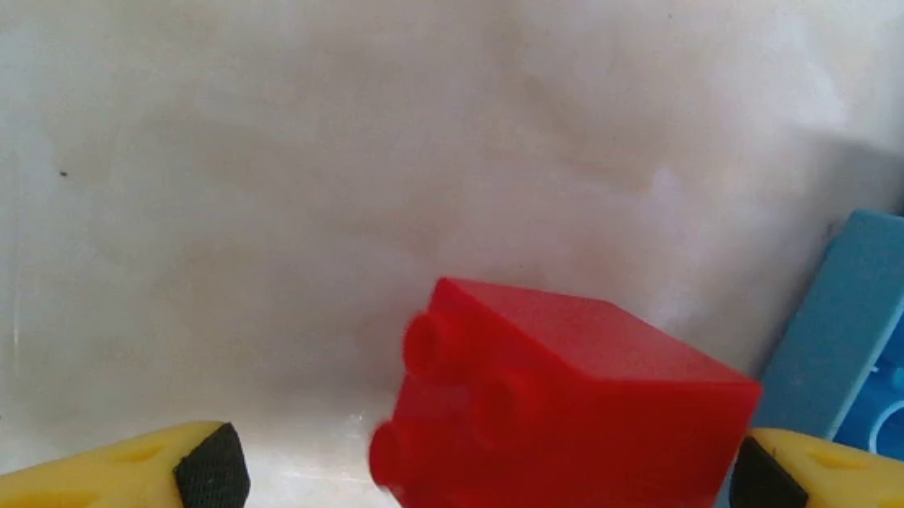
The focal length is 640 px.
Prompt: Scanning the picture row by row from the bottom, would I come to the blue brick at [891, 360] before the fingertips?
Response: No.

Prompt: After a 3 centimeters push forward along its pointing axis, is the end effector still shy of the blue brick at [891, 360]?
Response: No

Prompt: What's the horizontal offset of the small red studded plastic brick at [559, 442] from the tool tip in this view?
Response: The horizontal offset in the image from the tool tip to the small red studded plastic brick at [559, 442] is 0.9 centimeters right.

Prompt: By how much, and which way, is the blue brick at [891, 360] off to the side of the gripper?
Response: The horizontal offset in the image from the tool tip to the blue brick at [891, 360] is 6.7 centimeters right.

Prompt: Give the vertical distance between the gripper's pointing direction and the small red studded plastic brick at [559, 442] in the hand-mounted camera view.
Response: In the gripper's own frame, the small red studded plastic brick at [559, 442]'s up/down displacement from the approach line is 1.6 centimeters up.

